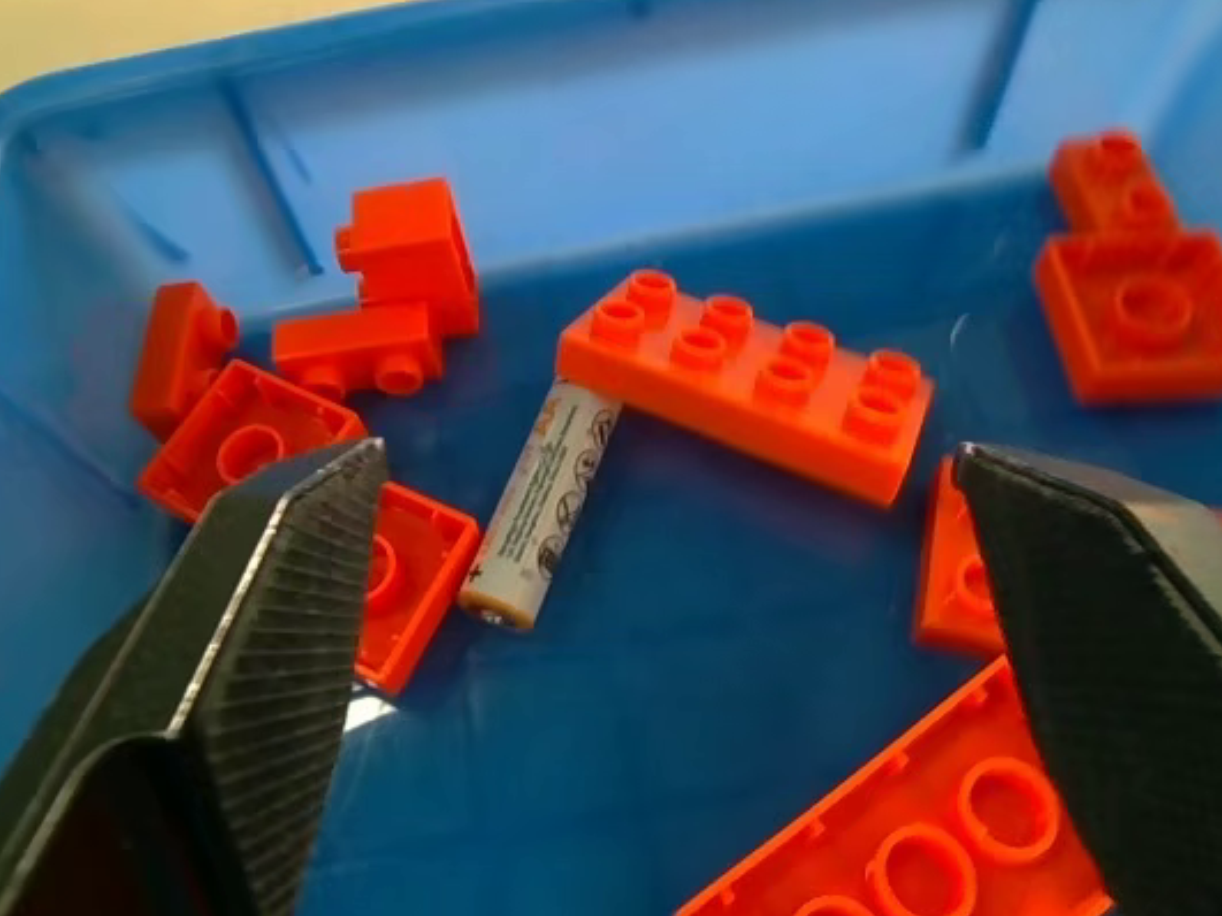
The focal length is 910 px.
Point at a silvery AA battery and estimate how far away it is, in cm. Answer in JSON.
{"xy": [502, 590], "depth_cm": 14.6}
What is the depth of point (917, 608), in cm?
14.3
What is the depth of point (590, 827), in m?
0.132
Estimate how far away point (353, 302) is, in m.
0.192
